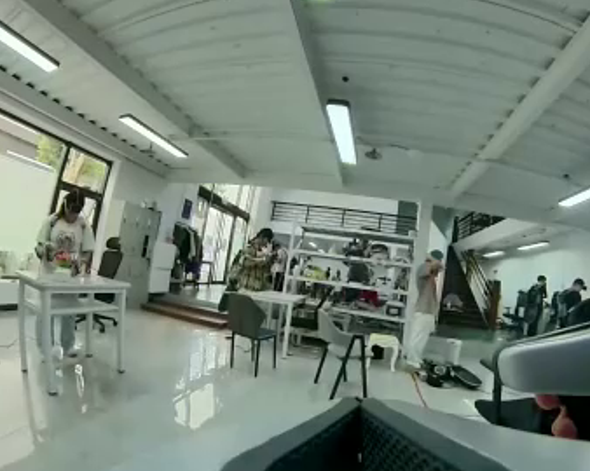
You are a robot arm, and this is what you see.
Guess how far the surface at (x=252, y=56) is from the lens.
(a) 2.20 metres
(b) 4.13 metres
a
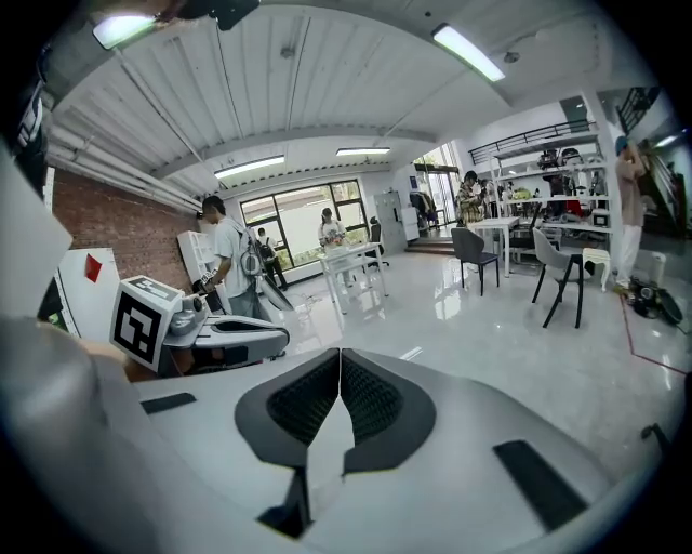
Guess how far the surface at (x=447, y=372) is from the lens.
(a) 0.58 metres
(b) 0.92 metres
b
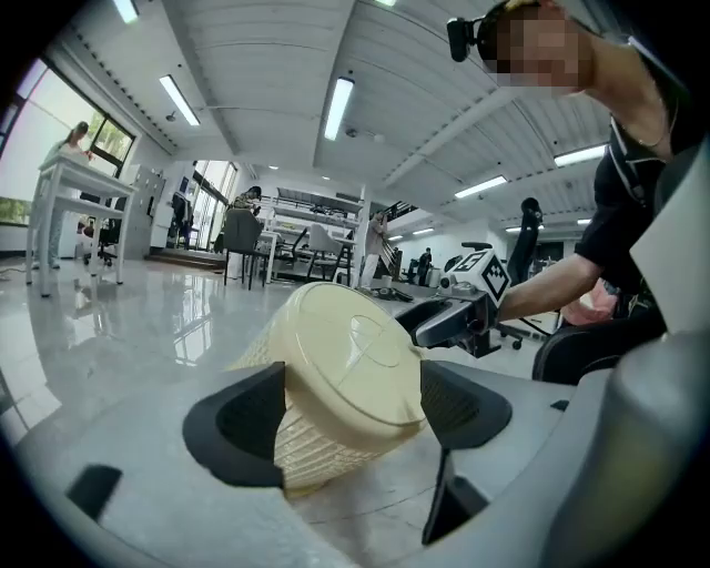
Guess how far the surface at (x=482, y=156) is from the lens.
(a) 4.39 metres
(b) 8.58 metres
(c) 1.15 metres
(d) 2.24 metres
d
